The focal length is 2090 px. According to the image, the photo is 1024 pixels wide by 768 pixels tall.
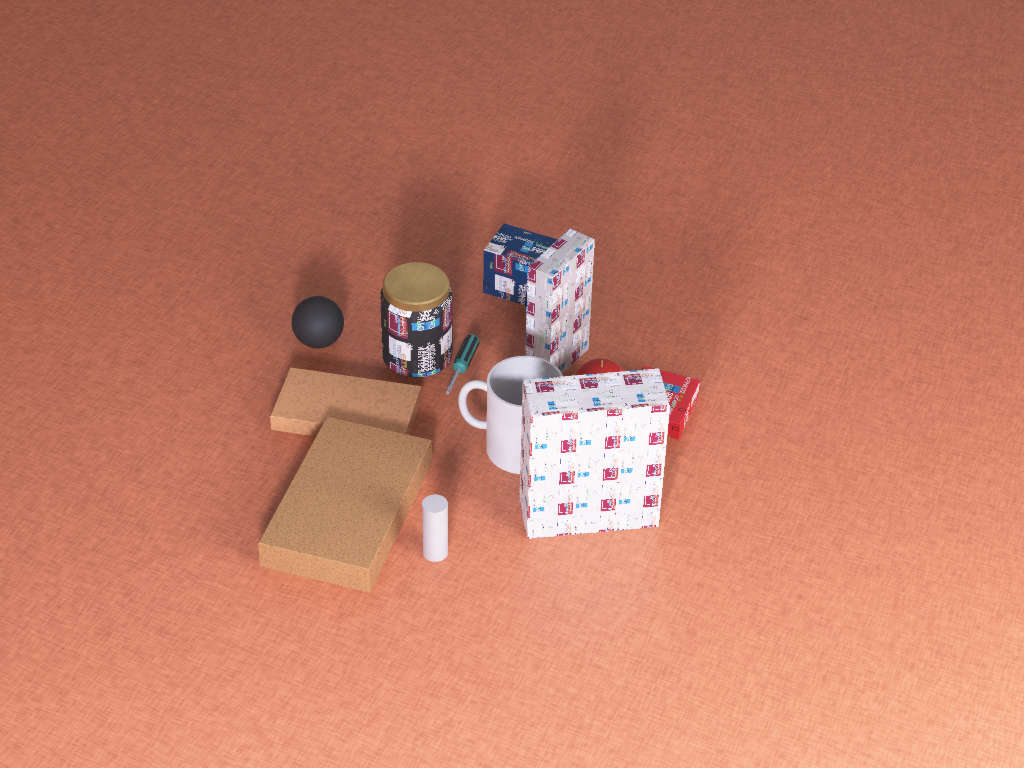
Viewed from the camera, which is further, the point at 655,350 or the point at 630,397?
the point at 655,350

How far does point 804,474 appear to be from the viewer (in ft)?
8.25

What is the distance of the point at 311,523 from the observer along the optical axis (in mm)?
2384

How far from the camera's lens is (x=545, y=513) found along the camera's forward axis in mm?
2401

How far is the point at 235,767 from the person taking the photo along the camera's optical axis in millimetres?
2176

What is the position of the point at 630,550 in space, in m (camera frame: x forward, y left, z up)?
(2.416, -0.137, -0.193)

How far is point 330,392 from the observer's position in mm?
2571

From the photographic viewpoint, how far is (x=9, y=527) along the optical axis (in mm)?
2425

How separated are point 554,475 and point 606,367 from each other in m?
0.24

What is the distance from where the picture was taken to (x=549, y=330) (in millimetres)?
2556

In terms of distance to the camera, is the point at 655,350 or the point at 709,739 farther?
the point at 655,350

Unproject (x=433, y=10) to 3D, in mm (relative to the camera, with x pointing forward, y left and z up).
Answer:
(3263, 123, 584)

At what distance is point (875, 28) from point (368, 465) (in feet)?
4.13

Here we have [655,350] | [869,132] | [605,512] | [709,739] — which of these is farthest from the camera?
[869,132]

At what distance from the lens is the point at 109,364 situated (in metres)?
2.64

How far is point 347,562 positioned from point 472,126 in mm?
910

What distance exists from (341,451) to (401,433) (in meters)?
0.08
